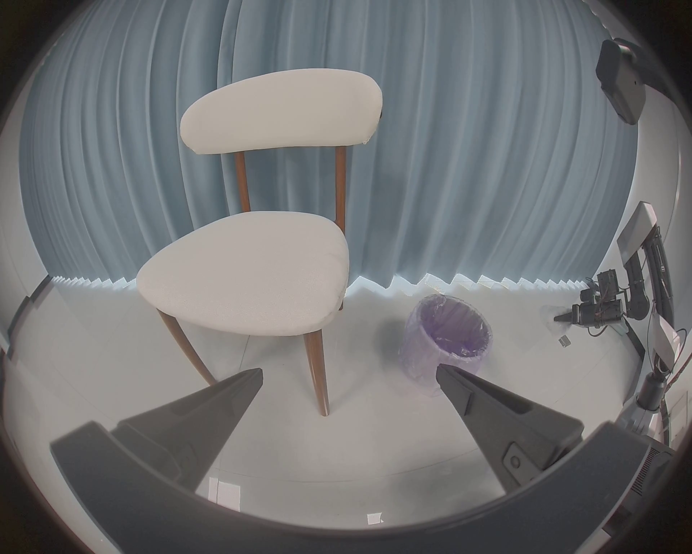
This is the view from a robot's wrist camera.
Camera distance of the spot at (228, 400)? 6.2 cm
Judge whether the spot at (487, 299) lies more than 40 cm away from the camera. Return a boolean. true
How much distance separates the camera from the spot at (358, 285)? 92.7 cm
Between the spot at (213, 273) and the spot at (387, 184), which is at greater depth? the spot at (387, 184)
i need the depth for the spot at (410, 209) 71.6 cm
What distance separates the spot at (250, 244) from the camera? 32.2 cm
what's the real distance the spot at (228, 400) to the spot at (250, 244) 31.2 cm
